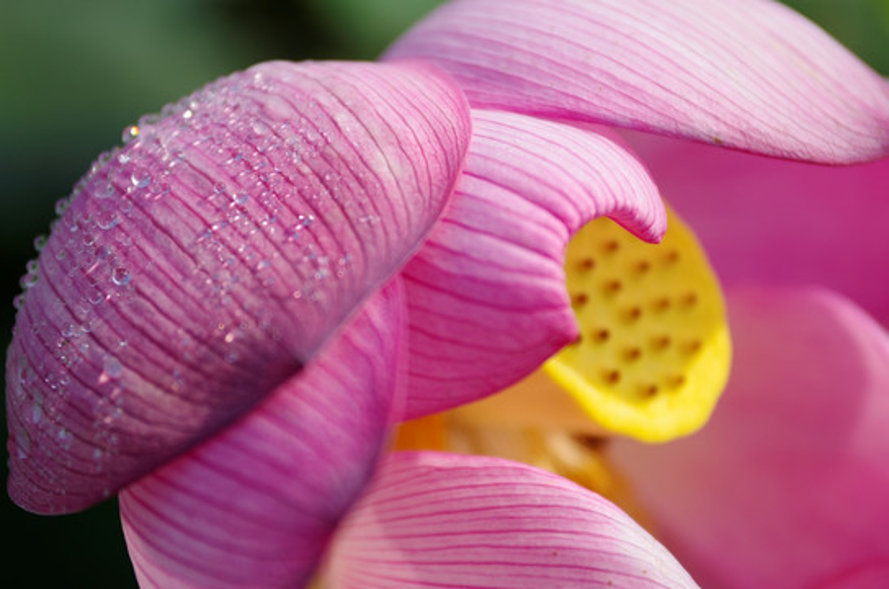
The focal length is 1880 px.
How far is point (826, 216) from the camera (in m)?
0.265
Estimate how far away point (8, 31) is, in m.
0.292
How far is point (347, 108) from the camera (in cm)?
18.7
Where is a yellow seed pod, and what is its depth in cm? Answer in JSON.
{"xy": [644, 331], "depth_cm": 24.5}
